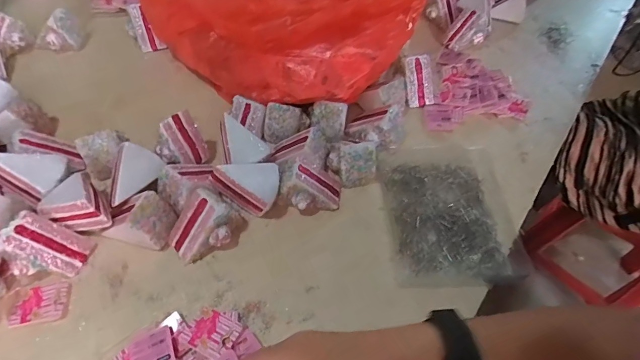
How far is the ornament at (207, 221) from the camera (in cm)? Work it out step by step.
Endpoints: (223, 200), (180, 259)
Physical size ≈ 9.7 cm
Apparent size = √((223 - 180)² + (259 - 200)²) = 73 px
Focal length ≈ 380 px
Distance from the camera = focal length · physical size / apparent size = 380 · 9.7 / 73 = 50.5 cm
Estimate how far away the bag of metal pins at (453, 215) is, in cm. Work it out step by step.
Endpoints: (381, 155), (528, 273)
Physical size ≈ 27.9 cm
Apparent size = √((528 - 381)² + (273 - 155)²) = 189 px
Distance from the camera = focal length · physical size / apparent size = 380 · 27.9 / 189 = 56.1 cm
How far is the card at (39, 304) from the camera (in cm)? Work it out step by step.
Endpoints: (7, 310), (69, 299)
Physical size ≈ 7.6 cm
Apparent size = √((69 - 7)² + (310 - 299)²) = 63 px
Distance from the camera = focal length · physical size / apparent size = 380 · 7.6 / 63 = 45.8 cm
